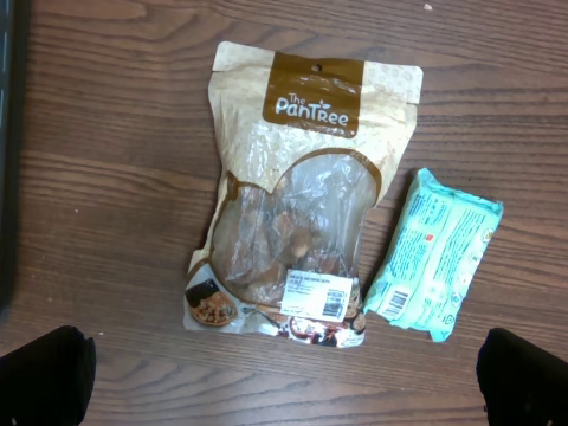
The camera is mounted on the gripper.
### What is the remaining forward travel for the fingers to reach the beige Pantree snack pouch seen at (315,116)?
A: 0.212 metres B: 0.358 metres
A

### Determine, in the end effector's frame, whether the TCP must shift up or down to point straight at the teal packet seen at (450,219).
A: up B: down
B

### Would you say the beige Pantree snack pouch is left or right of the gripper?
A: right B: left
A

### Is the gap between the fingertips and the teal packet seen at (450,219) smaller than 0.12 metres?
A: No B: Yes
A

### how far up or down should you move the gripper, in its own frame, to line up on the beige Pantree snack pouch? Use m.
Up by 0.013 metres.

